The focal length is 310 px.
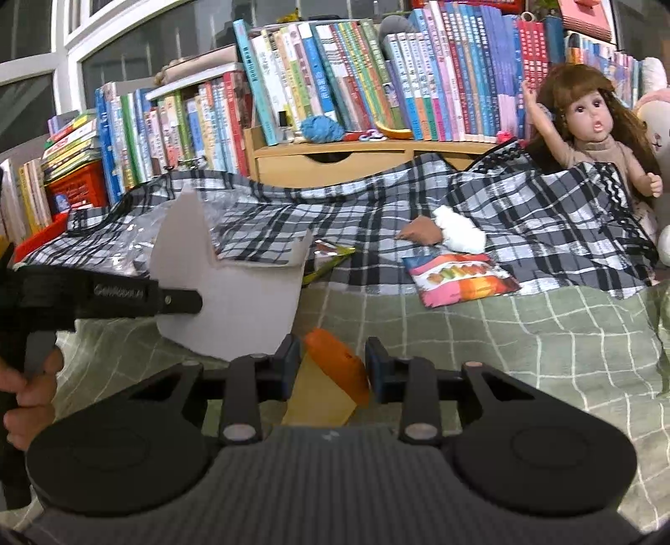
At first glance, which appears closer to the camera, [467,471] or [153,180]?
[467,471]

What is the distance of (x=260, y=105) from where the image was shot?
45.8 centimetres

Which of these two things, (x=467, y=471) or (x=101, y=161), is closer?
(x=467, y=471)

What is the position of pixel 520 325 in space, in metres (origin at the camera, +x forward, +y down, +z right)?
(0.186, 0.039, 0.131)

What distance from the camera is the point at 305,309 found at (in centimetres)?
23.1

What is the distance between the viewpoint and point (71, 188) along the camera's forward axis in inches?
20.40

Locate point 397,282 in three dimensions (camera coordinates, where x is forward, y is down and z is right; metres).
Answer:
(0.249, 0.011, 0.053)

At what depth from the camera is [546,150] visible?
311mm

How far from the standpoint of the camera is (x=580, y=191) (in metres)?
0.274

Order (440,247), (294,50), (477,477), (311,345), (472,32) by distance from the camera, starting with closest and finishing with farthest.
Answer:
(477,477)
(311,345)
(440,247)
(472,32)
(294,50)

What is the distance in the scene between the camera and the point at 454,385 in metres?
0.082

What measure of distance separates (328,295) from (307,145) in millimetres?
306

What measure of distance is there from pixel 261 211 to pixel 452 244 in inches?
10.80

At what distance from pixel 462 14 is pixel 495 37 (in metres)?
0.061

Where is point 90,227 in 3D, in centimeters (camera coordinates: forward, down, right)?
(48.6, -8.2, -48.2)

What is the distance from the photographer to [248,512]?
3.5cm

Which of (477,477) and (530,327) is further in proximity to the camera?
(530,327)

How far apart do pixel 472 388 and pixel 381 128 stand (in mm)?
431

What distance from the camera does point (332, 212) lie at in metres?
0.411

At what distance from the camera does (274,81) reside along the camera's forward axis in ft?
1.489

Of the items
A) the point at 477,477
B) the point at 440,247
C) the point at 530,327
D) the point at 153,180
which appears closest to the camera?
the point at 477,477

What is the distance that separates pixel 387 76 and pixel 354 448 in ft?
1.658

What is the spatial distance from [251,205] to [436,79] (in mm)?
340
